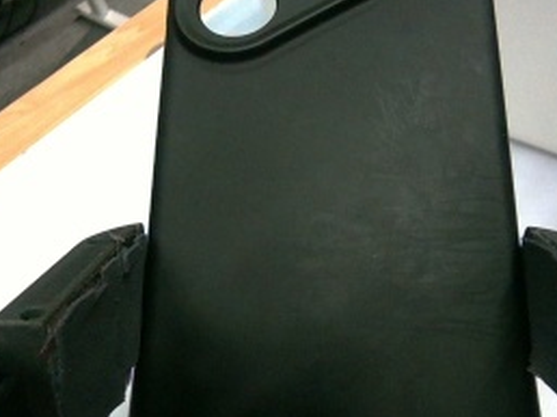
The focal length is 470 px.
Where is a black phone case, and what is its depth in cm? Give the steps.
Position in the image: (333, 379)
Opposite edges: (152, 237), (517, 235)
Apparent size = sqrt((517 - 152)**2 + (237 - 235)**2) = 365 px
Physical size ~ 6.9 cm
Distance = focal length * physical size / apparent size = 470 * 6.9 / 365 = 8.9 cm
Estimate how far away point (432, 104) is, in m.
0.10
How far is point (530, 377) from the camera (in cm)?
8.5
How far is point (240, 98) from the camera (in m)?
0.10
